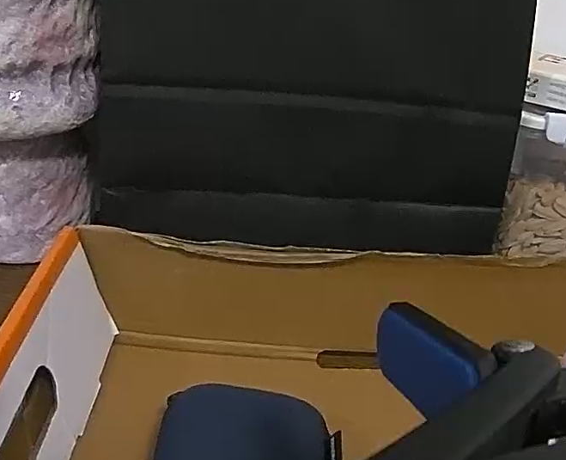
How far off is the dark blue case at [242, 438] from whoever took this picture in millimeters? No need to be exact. 242 millimetres
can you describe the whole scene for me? an open cardboard box with an orange edge and a white side fills the lower part of the view, with a dark blue rounded item in it and part of a black and blue gripper reaching in from the right. behind the box there's a big black panel with horizontal creases. to the left of that are some pinkish, wrapped-looking bundles, and to the right is a clear container full of tan pieces.
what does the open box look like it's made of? it looks like it's made of cardboard.
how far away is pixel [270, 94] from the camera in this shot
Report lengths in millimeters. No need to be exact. 363 millimetres
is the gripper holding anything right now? no, it doesn't look like it's holding anything.
